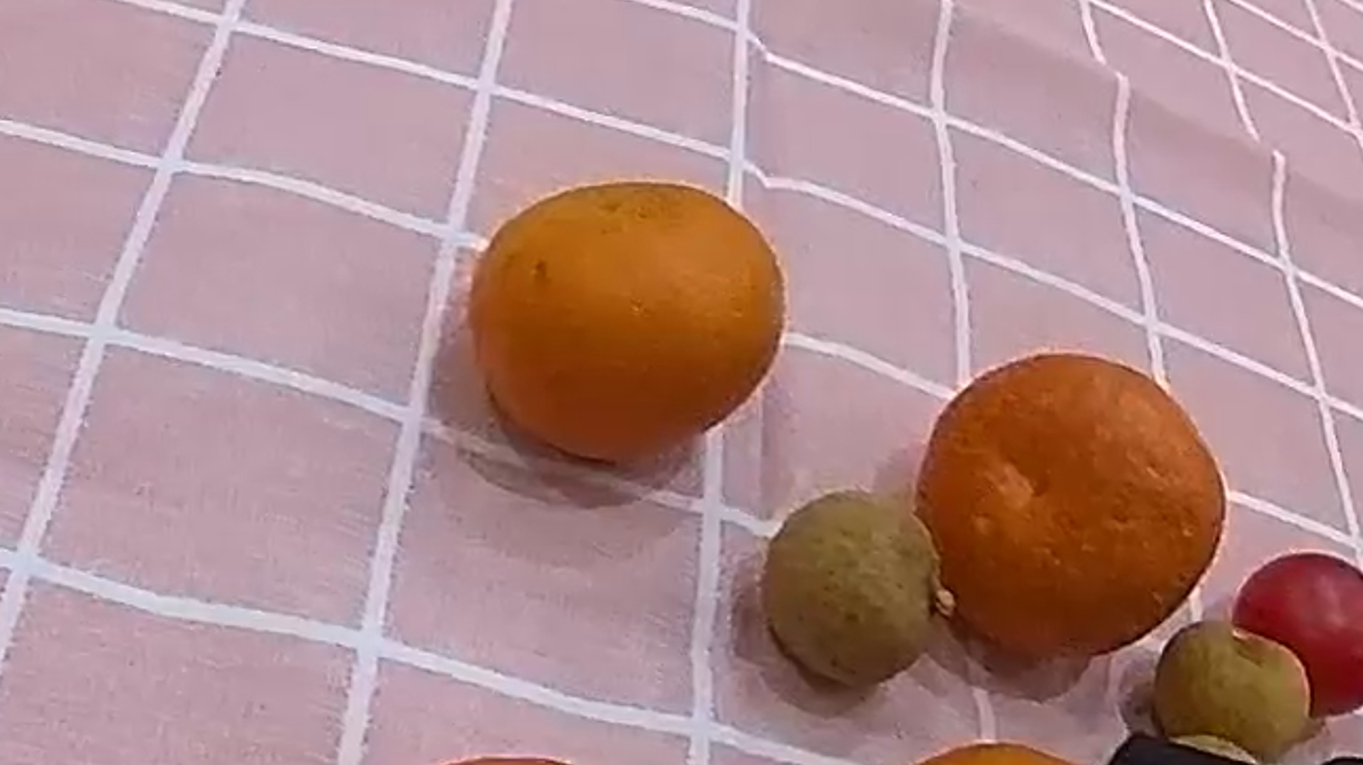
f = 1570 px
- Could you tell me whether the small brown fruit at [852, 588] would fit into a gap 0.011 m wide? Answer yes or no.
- no
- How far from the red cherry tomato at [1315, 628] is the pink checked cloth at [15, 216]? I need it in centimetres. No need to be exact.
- 22 cm
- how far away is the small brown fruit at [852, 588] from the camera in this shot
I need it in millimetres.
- 211 mm
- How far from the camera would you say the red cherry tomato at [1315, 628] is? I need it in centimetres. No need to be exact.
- 24 cm
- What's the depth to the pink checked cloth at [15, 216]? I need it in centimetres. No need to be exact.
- 22 cm
